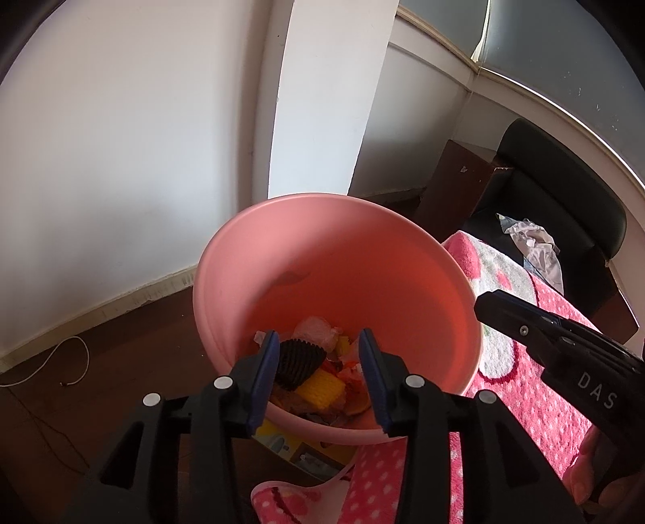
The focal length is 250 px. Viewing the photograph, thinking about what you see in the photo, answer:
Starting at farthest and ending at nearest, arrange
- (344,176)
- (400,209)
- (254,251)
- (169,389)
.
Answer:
(400,209)
(344,176)
(169,389)
(254,251)

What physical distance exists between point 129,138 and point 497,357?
709 millimetres

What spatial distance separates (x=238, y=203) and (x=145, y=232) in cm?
28.0

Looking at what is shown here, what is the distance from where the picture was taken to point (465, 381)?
0.134 meters

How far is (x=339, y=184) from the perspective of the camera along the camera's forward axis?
27.44 inches

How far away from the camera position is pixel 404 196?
54.84 inches

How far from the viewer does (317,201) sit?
9.64 inches

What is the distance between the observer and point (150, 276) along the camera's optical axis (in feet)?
2.079

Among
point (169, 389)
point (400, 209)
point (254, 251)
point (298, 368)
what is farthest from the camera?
point (400, 209)

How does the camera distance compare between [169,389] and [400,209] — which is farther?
[400,209]

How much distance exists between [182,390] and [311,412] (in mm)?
480

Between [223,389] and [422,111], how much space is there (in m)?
1.334

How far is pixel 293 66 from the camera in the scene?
0.363 meters

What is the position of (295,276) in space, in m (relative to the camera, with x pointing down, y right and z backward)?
(0.003, -0.032, -0.311)

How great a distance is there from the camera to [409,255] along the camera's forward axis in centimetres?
25.1

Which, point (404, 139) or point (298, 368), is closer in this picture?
point (298, 368)

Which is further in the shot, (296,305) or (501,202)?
(501,202)

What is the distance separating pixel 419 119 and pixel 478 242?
103.9 centimetres

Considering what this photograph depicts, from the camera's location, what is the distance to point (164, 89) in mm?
326

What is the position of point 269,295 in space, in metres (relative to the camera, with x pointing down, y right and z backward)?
(0.027, -0.065, -0.306)

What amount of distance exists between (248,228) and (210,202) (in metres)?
0.487

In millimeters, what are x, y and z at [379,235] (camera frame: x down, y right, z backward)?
(-42, 63, -263)

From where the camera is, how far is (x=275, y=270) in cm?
28.6
